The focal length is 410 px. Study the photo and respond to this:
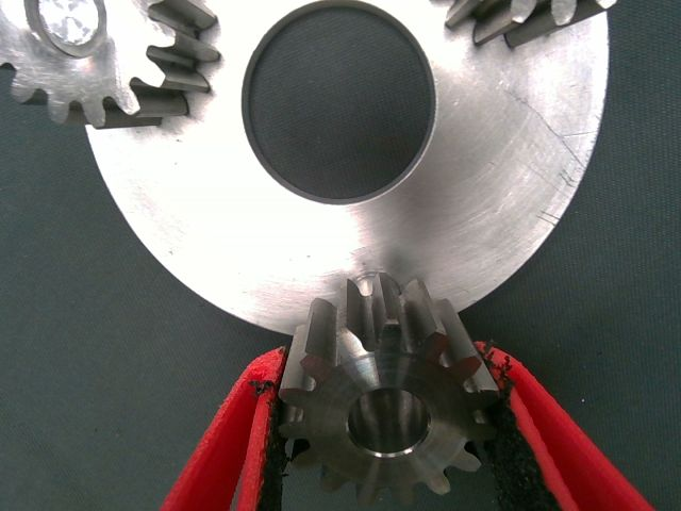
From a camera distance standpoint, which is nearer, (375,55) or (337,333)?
(337,333)

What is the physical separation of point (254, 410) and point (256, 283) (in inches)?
1.94

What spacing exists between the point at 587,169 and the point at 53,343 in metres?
0.179

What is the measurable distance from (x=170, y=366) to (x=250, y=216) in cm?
6.4

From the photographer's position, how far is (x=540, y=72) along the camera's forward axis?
10.2 cm

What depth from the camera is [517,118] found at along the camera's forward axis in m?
0.106

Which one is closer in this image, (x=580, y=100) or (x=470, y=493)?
(x=580, y=100)

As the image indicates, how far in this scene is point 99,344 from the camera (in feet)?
0.451

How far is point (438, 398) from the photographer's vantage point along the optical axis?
7.6 centimetres

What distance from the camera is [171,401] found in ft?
0.473

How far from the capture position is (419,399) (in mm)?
78

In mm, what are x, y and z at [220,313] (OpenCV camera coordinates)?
(-41, 20, 131)

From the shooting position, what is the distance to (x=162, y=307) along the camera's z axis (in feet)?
0.433

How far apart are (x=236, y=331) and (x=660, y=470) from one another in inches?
6.42

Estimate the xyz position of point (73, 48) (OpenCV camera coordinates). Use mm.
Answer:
(-53, -39, 79)

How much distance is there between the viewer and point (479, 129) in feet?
0.351

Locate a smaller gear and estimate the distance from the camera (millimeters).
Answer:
(388, 410), 81 millimeters

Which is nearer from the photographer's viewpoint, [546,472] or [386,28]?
[546,472]
